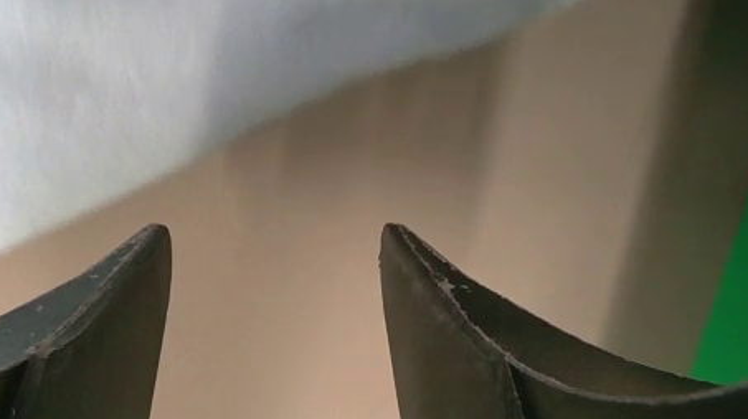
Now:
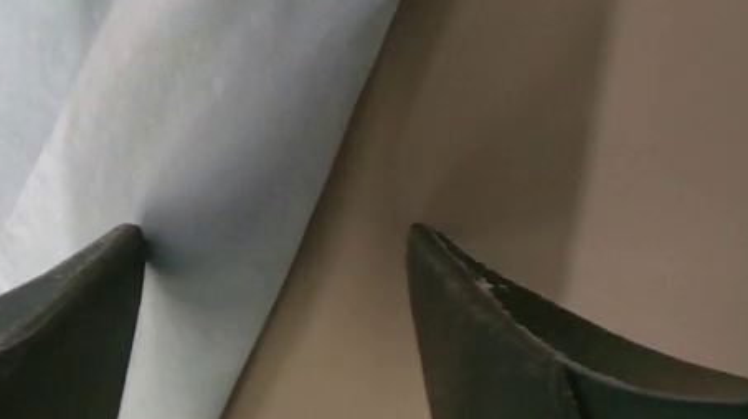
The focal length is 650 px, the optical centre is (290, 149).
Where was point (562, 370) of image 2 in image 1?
on the gripper
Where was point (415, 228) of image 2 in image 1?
on the gripper
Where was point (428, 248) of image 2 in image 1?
on the gripper
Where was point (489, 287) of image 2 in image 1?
on the gripper
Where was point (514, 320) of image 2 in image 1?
on the gripper
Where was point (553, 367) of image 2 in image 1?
on the gripper
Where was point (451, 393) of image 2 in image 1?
on the gripper
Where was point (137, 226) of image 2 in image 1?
on the gripper
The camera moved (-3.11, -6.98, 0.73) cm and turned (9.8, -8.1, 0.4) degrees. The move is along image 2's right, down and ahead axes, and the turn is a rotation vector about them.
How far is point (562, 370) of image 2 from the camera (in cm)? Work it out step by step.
Match in image 1: it moves with the camera, so can't triangulate
Depth ≈ 7.0 cm
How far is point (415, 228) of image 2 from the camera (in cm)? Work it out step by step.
Match in image 1: it moves with the camera, so can't triangulate
Depth ≈ 14.2 cm
